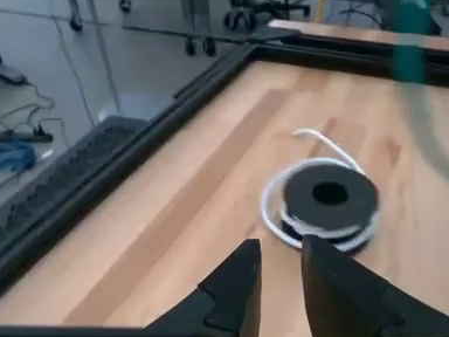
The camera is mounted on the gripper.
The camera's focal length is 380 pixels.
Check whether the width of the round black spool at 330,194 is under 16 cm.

Yep

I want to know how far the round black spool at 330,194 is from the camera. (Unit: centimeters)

27.9 cm

